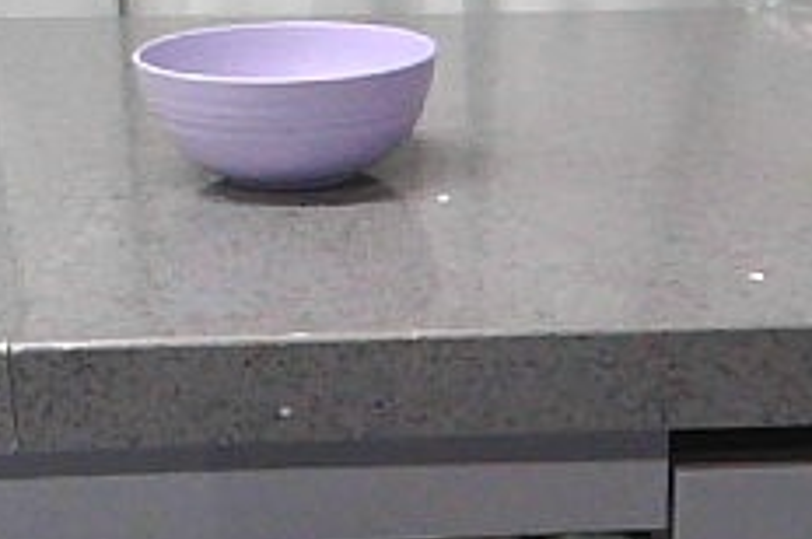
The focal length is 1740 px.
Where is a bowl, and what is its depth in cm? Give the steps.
Position in the image: (295, 103)
Opposite edges: (148, 105), (421, 105)
Apparent size = 421 − 148 = 273 px
Physical size ≈ 11.5 cm
Depth = focal length × physical size ÷ apparent size = 1740 × 11.5 ÷ 273 = 73.3 cm
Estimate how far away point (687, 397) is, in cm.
60.6
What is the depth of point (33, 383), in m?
0.586
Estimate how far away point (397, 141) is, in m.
0.759
